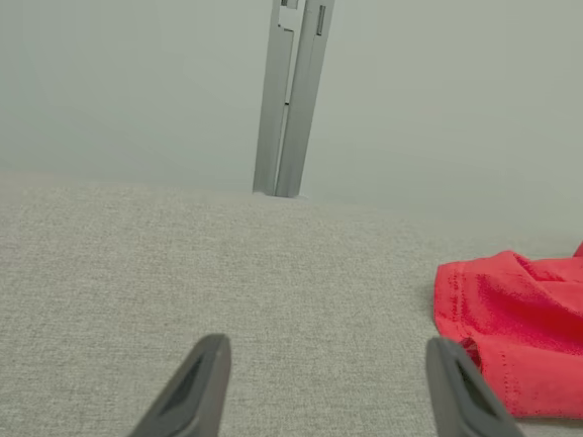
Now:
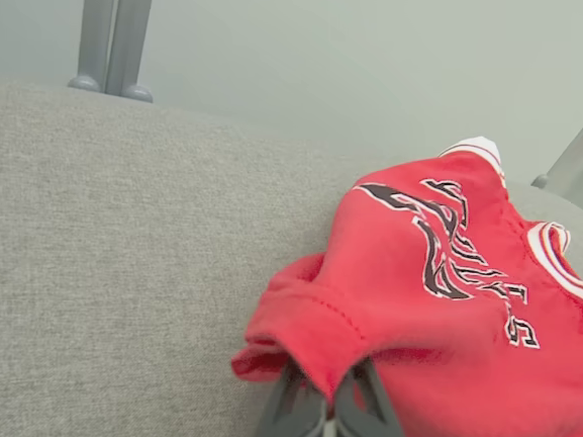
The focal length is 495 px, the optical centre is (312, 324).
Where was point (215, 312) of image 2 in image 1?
[358, 351]
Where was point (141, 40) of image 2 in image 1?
[301, 158]
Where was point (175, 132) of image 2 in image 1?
[326, 217]
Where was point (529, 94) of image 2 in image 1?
out of view
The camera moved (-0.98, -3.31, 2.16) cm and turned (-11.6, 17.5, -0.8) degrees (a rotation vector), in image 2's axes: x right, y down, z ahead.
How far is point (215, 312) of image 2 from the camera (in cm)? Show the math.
In image 1: (358, 351)
Lens distortion: small
With the camera's turn undone = (358, 351) rotated by (11.6, -17.5, 0.8) degrees = (205, 249)
Parallax in y = 249 − 312 = -63 px
Pixels from centre = 249 − 324 = -75 px
Depth = (focal length × move down − pixels from centre × move ahead) ÷ parallax = (495 × (-3.31) − (-75) × 2.16) ÷ (-63) = (-1638.45 − (-162)) ÷ (-63) = -1476.45 ÷ (-63) = 23.4 cm
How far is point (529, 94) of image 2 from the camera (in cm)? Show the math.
In image 1: out of view, so can't triangulate
Depth ≈ 95.6 cm
